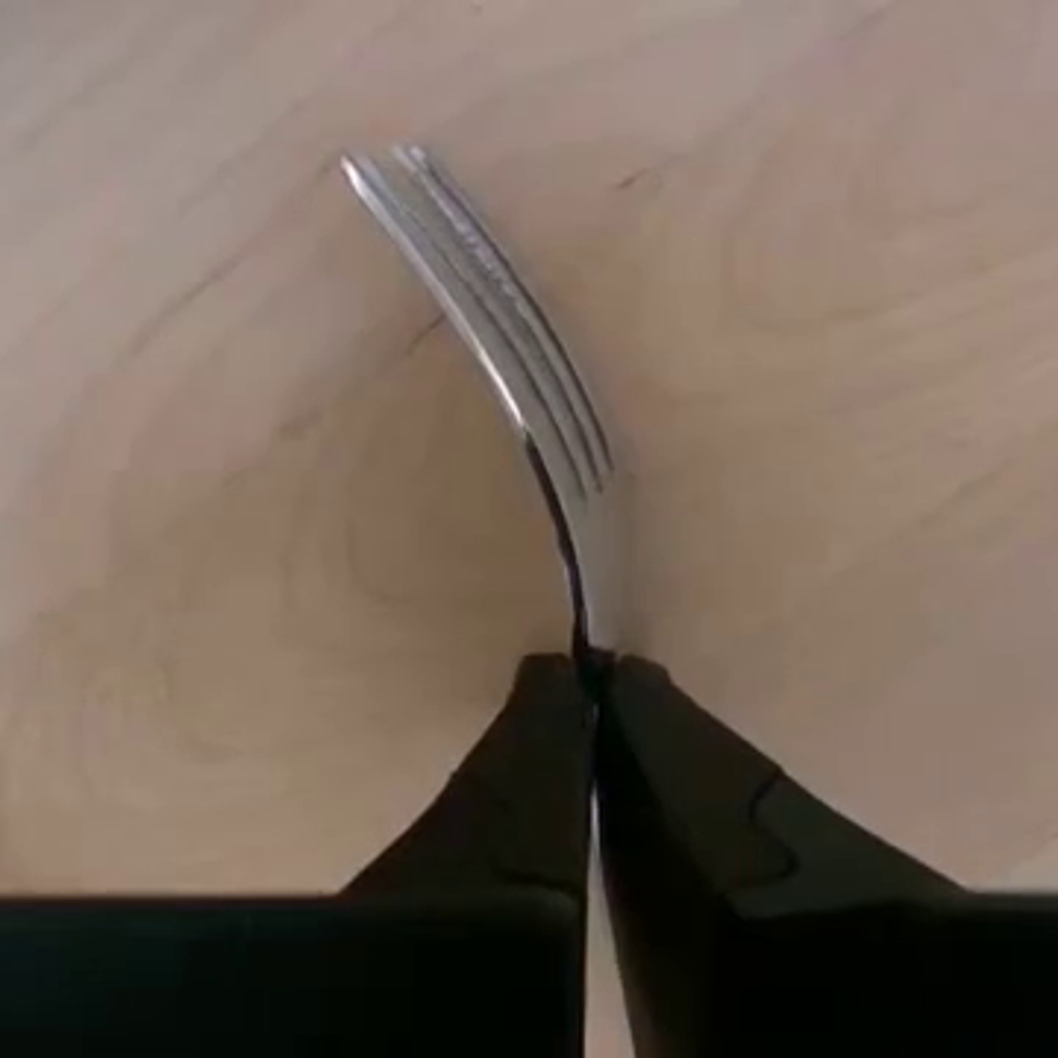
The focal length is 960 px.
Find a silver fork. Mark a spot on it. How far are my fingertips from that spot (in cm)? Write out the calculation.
Where the fingertips would meet: at (601, 705), depth ≈ 11.0 cm
Silver fork: at (424, 210), depth ≈ 7.2 cm
Ahead = object depth − fingertip depth = 7.2 − 11.0 = -3.8 cm
Right of the fingertips ≈ -1.7 cm
Down from the fingertips ≈ -4.4 cm
Distance = √(ahead² + right² + down²) = √((-3.8)² + (-1.7)² + (-4.4)²) = 6.1 cm
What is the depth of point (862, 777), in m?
0.091
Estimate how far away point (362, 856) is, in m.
0.090
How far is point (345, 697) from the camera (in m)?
0.085
